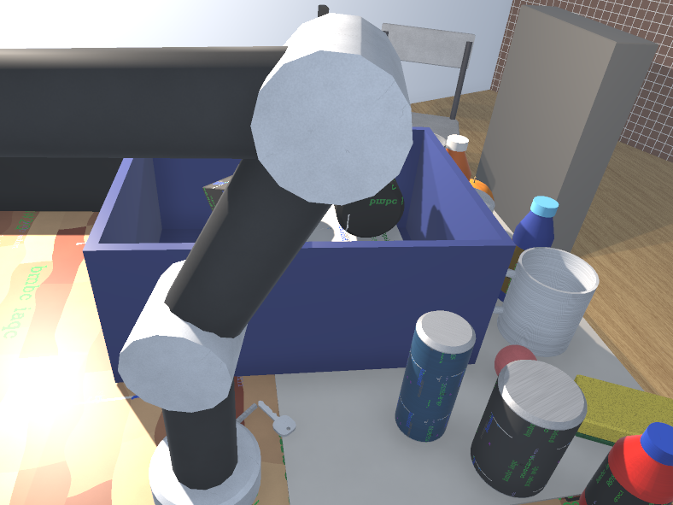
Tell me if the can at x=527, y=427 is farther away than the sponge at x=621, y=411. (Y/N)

N.

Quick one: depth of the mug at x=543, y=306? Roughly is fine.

58 cm.

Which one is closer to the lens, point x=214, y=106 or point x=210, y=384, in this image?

Point x=214, y=106.

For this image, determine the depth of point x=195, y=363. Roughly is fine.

31 cm.

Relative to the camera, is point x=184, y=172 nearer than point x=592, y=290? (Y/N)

N.

